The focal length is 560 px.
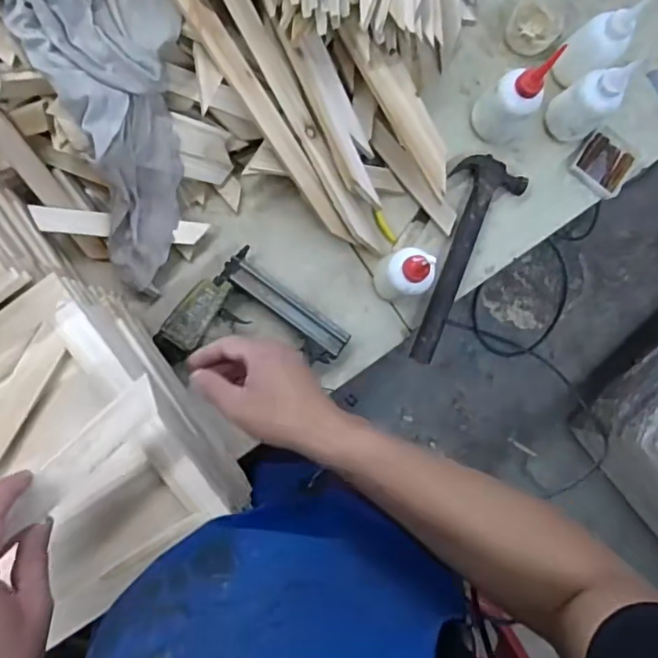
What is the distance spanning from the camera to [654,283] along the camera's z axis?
144.5 centimetres

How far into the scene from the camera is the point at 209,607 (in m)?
0.366

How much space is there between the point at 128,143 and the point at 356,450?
411 millimetres

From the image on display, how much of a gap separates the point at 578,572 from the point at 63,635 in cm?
39.7

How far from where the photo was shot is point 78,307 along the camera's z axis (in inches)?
18.33

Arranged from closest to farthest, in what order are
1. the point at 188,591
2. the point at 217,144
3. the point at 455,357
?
the point at 188,591, the point at 217,144, the point at 455,357

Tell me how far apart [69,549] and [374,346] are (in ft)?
1.318

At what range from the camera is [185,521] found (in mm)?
463

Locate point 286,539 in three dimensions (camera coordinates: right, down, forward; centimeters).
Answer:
(-3.4, 17.1, 45.5)

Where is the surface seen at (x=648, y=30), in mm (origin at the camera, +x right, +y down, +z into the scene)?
(435, -406, 754)

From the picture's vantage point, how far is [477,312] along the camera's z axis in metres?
1.386

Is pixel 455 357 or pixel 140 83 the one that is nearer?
pixel 140 83

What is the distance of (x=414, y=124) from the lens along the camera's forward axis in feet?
2.115

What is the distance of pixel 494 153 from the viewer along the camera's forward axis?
0.711 meters

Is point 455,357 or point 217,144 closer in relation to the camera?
point 217,144

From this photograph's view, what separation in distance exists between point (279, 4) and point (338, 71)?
104 mm

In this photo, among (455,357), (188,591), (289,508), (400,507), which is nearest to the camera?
(188,591)

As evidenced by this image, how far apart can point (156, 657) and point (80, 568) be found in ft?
0.553

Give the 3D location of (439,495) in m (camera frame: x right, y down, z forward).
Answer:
(0.083, 0.125, 0.417)

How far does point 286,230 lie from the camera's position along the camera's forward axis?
27.54 inches

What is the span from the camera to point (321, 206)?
0.665m

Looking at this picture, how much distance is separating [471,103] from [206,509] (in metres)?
0.596

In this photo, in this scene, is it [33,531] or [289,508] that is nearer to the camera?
[33,531]
